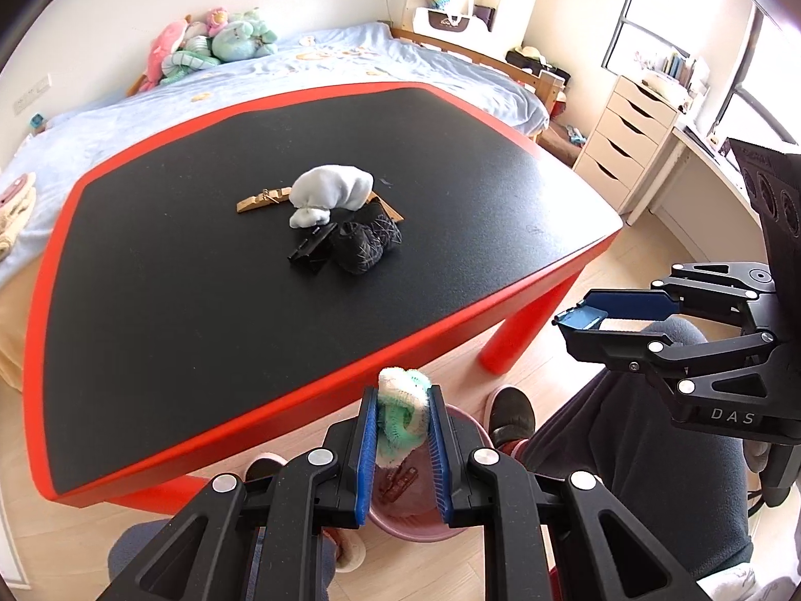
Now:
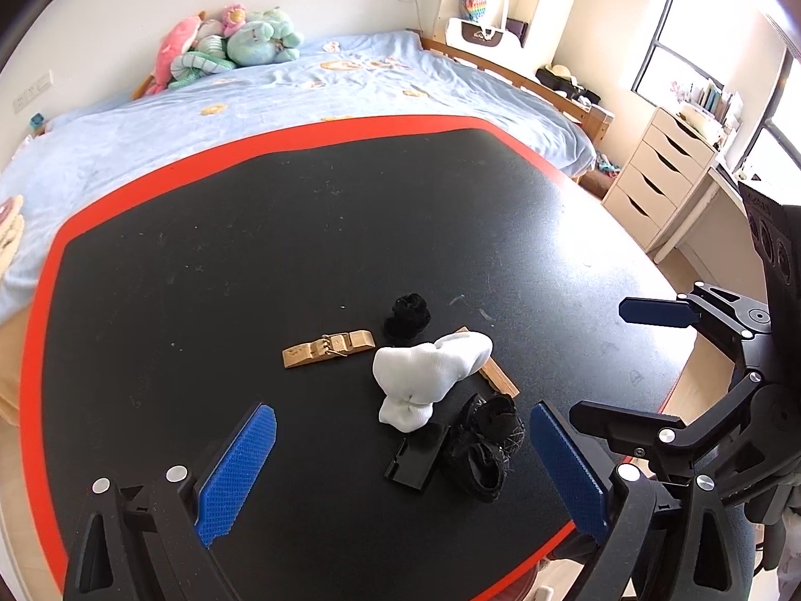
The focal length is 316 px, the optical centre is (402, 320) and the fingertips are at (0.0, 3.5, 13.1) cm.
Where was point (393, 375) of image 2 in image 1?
[296, 188]
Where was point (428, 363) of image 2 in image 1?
[315, 174]
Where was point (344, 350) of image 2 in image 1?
[276, 197]
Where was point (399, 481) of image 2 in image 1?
[296, 258]
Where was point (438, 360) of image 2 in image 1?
[322, 172]
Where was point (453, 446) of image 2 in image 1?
[336, 232]
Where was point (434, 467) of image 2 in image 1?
[325, 252]
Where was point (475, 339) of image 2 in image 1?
[357, 170]
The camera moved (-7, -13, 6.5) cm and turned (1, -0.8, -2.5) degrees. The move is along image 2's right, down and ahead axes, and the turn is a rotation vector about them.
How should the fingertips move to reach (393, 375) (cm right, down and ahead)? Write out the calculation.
In image 1: (296, 188)
Lens distortion: too large to triangulate
Estimated depth ≈ 15.9 cm
Right of the camera = (x - centre x) × depth / focal length = (393 - 402) × 15.9 / 316 = -0.5 cm
Down from the camera = (y - centre y) × depth / focal length = (375 - 320) × 15.9 / 316 = 2.8 cm
From the fingertips = (right, down, depth) - fingertips = (-0.5, 2.8, 15.9) - (0.0, 3.5, 13.1) = (-0.5, -0.7, 2.8) cm
Between the fingers? no
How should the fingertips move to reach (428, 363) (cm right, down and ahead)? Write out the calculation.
In image 1: (315, 174)
Lens distortion: too large to triangulate
Estimated depth ≈ 15.2 cm
Right of the camera = (x - centre x) × depth / focal length = (428 - 402) × 15.2 / 316 = 1.3 cm
Down from the camera = (y - centre y) × depth / focal length = (363 - 320) × 15.2 / 316 = 2.1 cm
From the fingertips = (right, down, depth) - fingertips = (1.3, 2.1, 15.2) - (0.0, 3.5, 13.1) = (1.3, -1.4, 2.1) cm
Between the fingers? no
